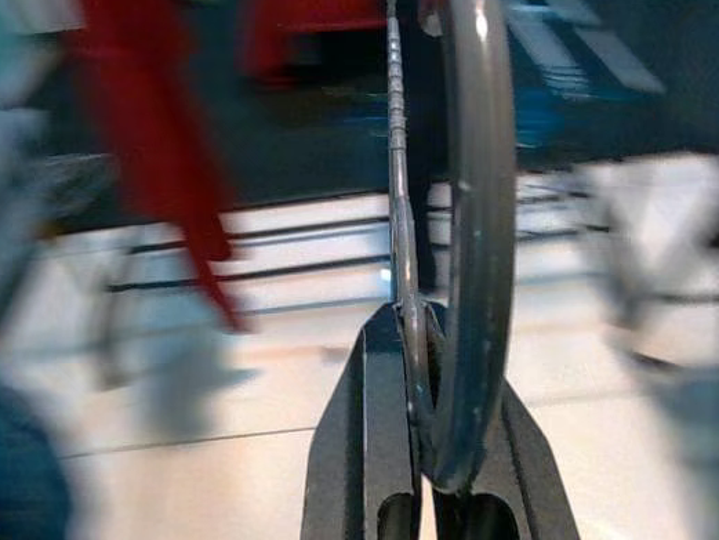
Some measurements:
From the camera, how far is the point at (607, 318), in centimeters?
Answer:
106.9
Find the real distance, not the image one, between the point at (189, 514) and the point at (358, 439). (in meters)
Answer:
0.911
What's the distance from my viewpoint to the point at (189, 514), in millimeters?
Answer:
874
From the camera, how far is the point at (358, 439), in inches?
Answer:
2.8
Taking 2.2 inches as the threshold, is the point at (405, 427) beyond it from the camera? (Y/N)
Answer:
Y.
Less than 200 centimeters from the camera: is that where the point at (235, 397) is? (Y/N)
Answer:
Y.
